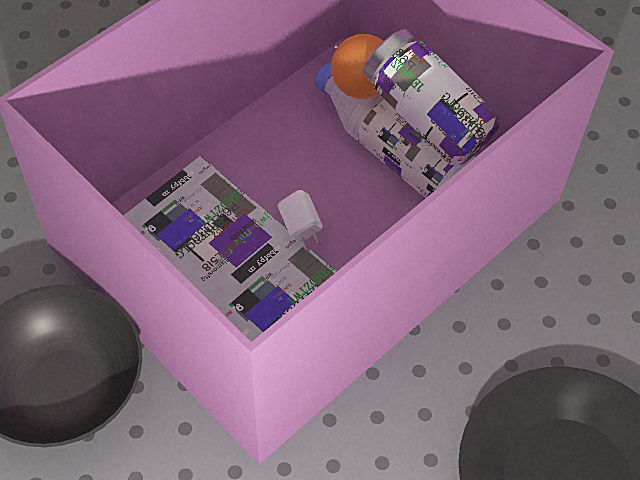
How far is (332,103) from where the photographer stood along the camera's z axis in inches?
45.53

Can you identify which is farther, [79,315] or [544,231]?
[544,231]

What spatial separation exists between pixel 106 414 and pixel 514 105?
471 mm

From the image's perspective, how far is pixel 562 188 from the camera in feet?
3.553

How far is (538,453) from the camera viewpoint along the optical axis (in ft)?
3.148

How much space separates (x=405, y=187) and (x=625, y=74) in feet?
0.934

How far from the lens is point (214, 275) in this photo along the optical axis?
102.1 cm

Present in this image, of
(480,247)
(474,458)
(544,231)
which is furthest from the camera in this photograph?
(544,231)

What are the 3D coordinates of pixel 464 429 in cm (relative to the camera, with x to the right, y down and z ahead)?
(12.3, 16.1, 94.8)

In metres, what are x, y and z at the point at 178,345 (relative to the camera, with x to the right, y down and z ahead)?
(-0.116, 0.086, 0.912)

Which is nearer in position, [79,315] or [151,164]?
[79,315]

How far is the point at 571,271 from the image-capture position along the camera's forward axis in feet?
3.477

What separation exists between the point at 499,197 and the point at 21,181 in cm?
47.3

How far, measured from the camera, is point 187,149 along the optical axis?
3.681 ft

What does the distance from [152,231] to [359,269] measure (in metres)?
0.296

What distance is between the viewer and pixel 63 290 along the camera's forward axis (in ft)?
3.249

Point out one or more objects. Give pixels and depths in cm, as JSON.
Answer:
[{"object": "charger", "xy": [300, 217], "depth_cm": 102.6}, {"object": "bowl", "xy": [64, 364], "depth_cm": 99.4}]

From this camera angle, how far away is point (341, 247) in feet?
3.495
